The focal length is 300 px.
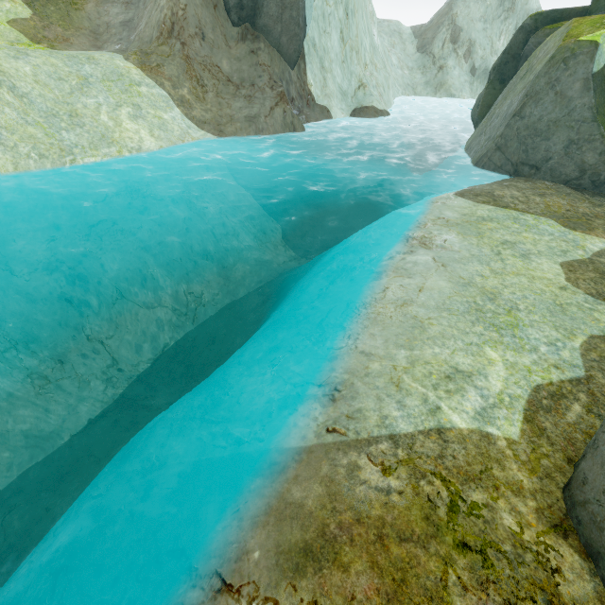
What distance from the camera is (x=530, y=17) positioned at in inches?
661

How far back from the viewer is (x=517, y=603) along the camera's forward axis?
9.05ft

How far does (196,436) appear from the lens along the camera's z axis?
545cm

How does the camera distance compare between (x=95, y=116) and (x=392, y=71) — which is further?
(x=392, y=71)

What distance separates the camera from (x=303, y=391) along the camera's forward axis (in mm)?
5285

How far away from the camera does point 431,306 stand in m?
6.50

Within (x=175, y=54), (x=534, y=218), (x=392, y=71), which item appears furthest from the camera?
(x=392, y=71)

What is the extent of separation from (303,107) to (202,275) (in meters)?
15.9

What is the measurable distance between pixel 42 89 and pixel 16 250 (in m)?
7.90

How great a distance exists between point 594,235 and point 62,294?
1809 cm

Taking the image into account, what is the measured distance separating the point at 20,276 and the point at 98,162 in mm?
5949

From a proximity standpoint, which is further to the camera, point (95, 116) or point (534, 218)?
point (95, 116)

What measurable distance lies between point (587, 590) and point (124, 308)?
1402 cm

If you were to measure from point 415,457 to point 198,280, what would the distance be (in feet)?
40.8

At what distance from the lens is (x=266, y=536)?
3.47 m

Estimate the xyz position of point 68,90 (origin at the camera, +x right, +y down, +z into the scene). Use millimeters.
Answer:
(-10689, -9696, 13820)

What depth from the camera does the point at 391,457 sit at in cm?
392

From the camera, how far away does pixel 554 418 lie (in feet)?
14.8

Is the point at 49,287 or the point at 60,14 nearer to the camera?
the point at 49,287

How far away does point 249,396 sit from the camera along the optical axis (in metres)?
5.73

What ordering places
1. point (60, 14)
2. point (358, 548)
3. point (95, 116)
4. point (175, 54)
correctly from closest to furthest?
point (358, 548), point (95, 116), point (175, 54), point (60, 14)

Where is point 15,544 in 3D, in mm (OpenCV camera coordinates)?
(-7758, 6557, 8180)

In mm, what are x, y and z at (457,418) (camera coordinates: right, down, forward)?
(2227, 1669, 4359)
